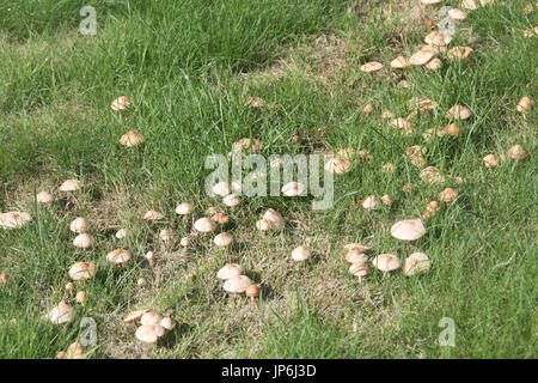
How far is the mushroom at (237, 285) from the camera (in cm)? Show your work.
Edges: (222, 287), (252, 282)
True size: about 15.0 cm
Size in the image = sqrt((252 - 222)^2 + (287 - 282)^2) = 30 px
Focal length: about 690 px
Depth = focal length * true size / size in the image = 690 * 15.0 / 30 = 345.0 cm
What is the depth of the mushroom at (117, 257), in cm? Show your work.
Edges: (106, 259), (130, 253)
True size: about 12.8 cm
Size in the image = sqrt((130 - 106)^2 + (259 - 253)^2) = 25 px
Depth = focal length * true size / size in the image = 690 * 12.8 / 25 = 353.3 cm
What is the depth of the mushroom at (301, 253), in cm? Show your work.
Edges: (290, 253), (311, 253)
True size: about 10.7 cm
Size in the image = 311 - 290 = 21 px
Depth = focal length * true size / size in the image = 690 * 10.7 / 21 = 351.6 cm
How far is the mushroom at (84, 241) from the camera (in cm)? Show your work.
Edges: (72, 240), (94, 240)
True size: about 11.5 cm
Size in the image = 94 - 72 = 22 px
Depth = focal length * true size / size in the image = 690 * 11.5 / 22 = 360.7 cm
